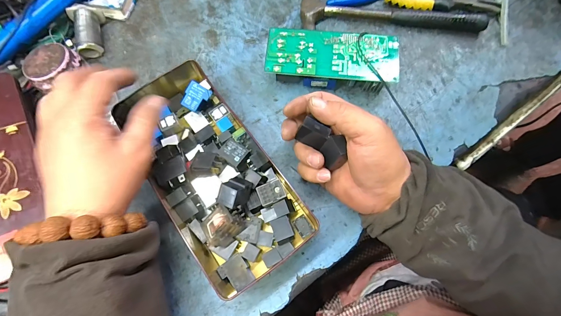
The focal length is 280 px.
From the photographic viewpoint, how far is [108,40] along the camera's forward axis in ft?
1.34

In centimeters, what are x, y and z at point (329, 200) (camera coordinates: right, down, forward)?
(5.7, 4.9, 32.1)

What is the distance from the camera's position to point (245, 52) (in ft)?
1.27

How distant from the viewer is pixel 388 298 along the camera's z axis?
36.7 centimetres

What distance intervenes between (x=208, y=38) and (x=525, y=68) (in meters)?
0.43

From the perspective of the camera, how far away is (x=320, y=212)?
1.040 ft

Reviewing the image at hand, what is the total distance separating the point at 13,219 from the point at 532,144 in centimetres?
140.8

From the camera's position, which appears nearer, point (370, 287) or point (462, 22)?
point (462, 22)

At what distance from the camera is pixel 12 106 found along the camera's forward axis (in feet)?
1.06

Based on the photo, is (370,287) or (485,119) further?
(370,287)

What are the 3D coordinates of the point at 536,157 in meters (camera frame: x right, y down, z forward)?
(0.961, -0.002, 1.037)

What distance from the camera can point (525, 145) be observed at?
3.400 feet

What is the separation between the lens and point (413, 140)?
33.4 centimetres

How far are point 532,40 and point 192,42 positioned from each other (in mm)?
471

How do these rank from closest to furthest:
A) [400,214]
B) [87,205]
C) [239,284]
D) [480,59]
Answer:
[87,205], [400,214], [239,284], [480,59]

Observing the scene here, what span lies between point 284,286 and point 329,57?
0.876ft

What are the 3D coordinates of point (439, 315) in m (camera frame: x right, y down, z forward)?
(0.176, 0.175, 0.306)

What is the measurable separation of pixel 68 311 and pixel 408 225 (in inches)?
10.66

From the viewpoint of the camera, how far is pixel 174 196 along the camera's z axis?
286 millimetres

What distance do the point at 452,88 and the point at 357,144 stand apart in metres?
0.20

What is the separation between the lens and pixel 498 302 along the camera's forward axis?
268 mm

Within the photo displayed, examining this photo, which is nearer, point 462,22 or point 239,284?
point 239,284

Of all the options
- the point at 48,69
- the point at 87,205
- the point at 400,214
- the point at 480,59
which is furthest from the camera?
the point at 480,59
